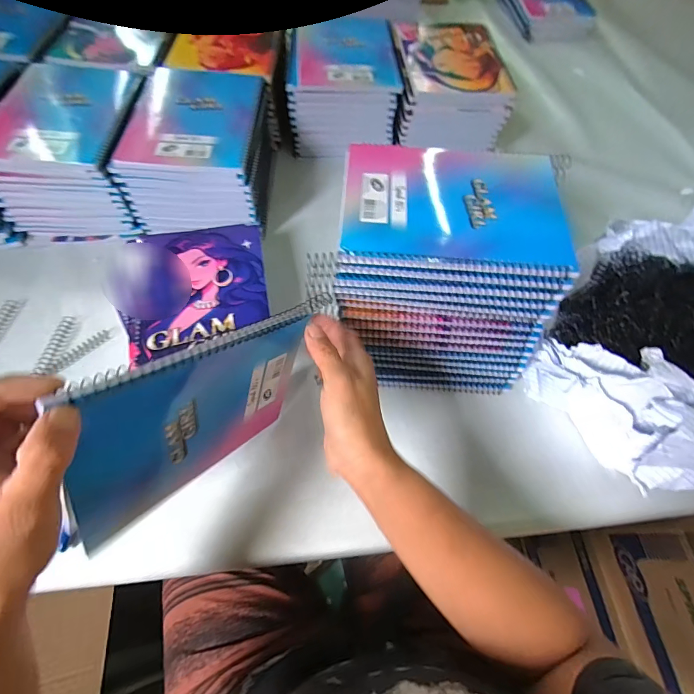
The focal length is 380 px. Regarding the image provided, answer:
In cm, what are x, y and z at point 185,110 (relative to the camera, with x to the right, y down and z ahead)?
(-21.1, -30.9, 49.9)

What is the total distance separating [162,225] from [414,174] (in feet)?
1.15

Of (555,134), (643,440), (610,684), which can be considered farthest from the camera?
(555,134)

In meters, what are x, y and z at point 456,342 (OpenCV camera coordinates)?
(0.111, -0.005, 0.388)

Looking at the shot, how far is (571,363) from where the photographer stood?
0.41 metres

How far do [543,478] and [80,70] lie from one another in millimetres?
772

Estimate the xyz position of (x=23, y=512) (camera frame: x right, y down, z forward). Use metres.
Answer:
(-0.148, 0.076, 0.175)

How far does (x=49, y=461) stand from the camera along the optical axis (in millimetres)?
178

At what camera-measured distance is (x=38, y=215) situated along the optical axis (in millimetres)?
504

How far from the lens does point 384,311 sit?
0.36m

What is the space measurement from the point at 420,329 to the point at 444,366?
2.45 inches

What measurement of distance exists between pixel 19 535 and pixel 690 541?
2.329 ft

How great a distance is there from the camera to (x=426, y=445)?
1.363 ft

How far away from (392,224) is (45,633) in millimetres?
642

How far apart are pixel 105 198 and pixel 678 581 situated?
0.92 meters

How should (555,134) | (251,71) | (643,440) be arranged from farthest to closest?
1. (555,134)
2. (251,71)
3. (643,440)

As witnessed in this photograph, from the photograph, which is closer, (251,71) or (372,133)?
(251,71)

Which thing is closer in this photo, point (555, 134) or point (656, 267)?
point (656, 267)

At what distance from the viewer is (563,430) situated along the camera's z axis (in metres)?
0.42

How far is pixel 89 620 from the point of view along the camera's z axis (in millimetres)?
512

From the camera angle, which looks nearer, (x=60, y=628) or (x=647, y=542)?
(x=60, y=628)

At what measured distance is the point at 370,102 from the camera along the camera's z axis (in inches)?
22.19

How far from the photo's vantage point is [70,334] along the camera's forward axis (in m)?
0.46
